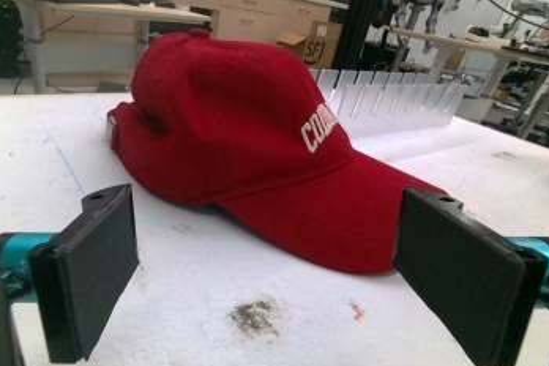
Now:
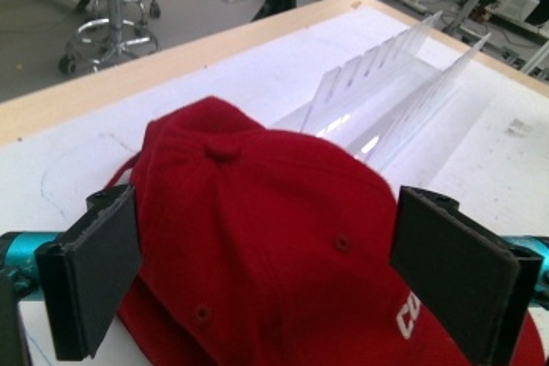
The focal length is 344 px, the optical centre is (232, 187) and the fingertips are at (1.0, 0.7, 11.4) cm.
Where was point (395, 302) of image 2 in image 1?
[298, 117]
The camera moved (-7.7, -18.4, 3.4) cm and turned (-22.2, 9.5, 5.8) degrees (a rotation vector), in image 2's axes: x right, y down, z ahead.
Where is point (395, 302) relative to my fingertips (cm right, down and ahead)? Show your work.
In image 1: (298, 117)
Lens distortion: small
Corrected for the turn = (298, 117) rotated by (22.2, -9.5, -5.8) degrees = (230, -44)
Parallax in y = -44 - 302 = -346 px
Pixels from centre = -44 - 187 = -231 px
Depth = (focal length · move down - pixels from centre · move ahead) / parallax = (344 · (-18.4) - (-231) · 3.4) / (-346) = (-6329.6 - (-785.4)) / (-346) = -5544.2 / (-346) = 16.0 cm
Right of the camera = (x - centre x) · depth / focal length = (395 - 232) · 16.0 / 344 = 7.6 cm
Down from the camera = (y - centre y) · depth / focal length = (302 - 187) · 16.0 / 344 = 5.3 cm
From the fingertips = (right, down, depth) - fingertips = (7.6, 5.3, 16.0) - (1.0, 0.7, 11.4) = (6.6, 4.6, 4.6) cm
Between the fingers? no
